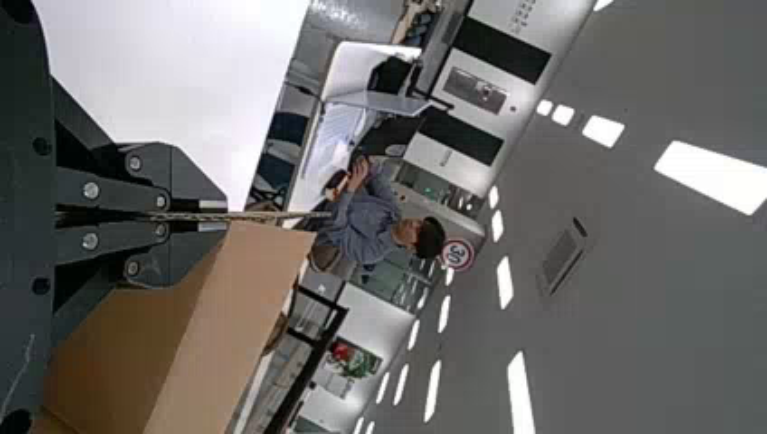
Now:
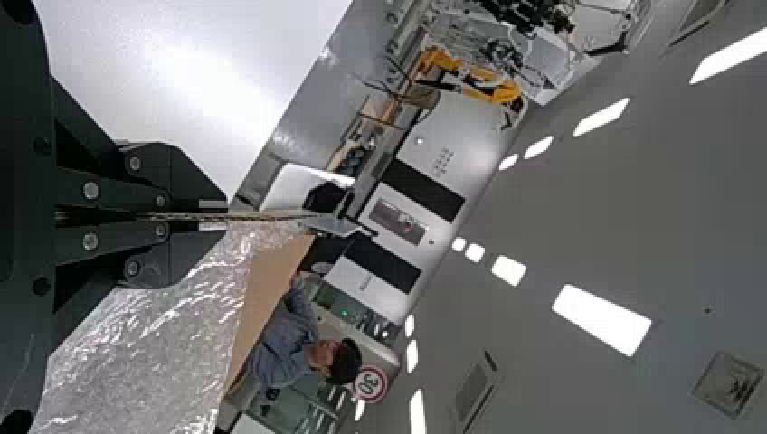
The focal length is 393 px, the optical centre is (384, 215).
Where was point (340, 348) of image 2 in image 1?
[424, 225]
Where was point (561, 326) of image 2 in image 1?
[665, 187]
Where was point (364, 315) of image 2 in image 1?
[447, 190]
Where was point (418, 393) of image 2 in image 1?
[505, 259]
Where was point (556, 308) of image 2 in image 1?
[659, 168]
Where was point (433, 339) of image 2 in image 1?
[518, 210]
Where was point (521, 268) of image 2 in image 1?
[618, 127]
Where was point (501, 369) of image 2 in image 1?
[591, 235]
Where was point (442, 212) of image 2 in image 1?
[524, 73]
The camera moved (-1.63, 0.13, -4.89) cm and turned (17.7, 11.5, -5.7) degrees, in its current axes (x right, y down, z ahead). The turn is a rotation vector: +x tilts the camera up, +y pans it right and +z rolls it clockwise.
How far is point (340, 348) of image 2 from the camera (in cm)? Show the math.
Match in image 1: (424, 225)
Lens distortion: small
Corrected for the turn = (424, 225) rotated by (-17.7, -11.5, 5.7) degrees = (337, 352)
Shift in y = 352 - 348 = 4 px, too small to triangulate
Depth by eye: about 193.9 cm
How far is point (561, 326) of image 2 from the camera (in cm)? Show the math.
Match in image 1: (665, 187)
Lens distortion: small
Corrected for the turn = (665, 187) rotated by (-17.7, -11.5, 5.7) degrees = (562, 329)
Shift in y = 329 - 326 = 3 px, too small to triangulate
Depth by eye: about 336.3 cm
